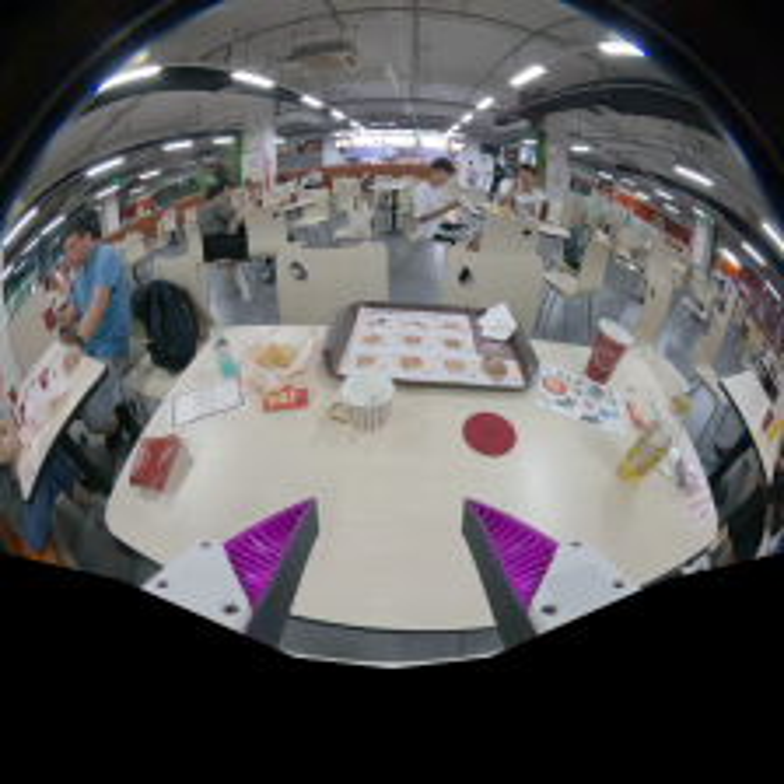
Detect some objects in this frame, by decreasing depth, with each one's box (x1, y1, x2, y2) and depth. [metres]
beige chair: [290, 189, 329, 242]; 3.124 m
beige chair: [542, 234, 612, 343]; 1.628 m
beige chair: [480, 210, 539, 256]; 1.567 m
beige chair: [126, 256, 214, 402]; 1.054 m
black backpack: [133, 280, 200, 374]; 0.931 m
beige chair: [276, 242, 388, 326]; 0.875 m
beige chair: [441, 248, 542, 336]; 0.856 m
crumpled white napkin: [480, 304, 518, 340]; 0.676 m
brown serving tray: [322, 301, 539, 392]; 0.642 m
food in paper wrapper: [242, 329, 318, 396]; 0.545 m
small clear bottle: [210, 326, 238, 378]; 0.525 m
red paper cup: [584, 318, 634, 385]; 0.508 m
white striped cup: [340, 371, 396, 430]; 0.492 m
red round coaster: [462, 413, 518, 455]; 0.477 m
red fries box: [130, 434, 182, 494]; 0.369 m

